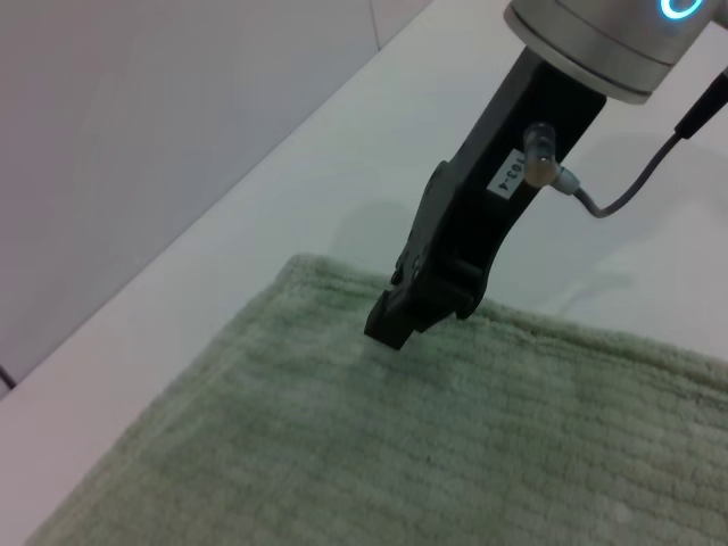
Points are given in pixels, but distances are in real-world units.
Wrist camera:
est. distance the point at x=319, y=290 to the point at x=422, y=469:
12.2 cm
est. distance the pale wall at x=149, y=137 to the towel at x=342, y=456:
22.9 cm
est. distance the point at x=30, y=410 to the point at x=333, y=288:
17.1 cm
est. distance the point at x=653, y=240 to the point at x=91, y=471:
29.5 cm
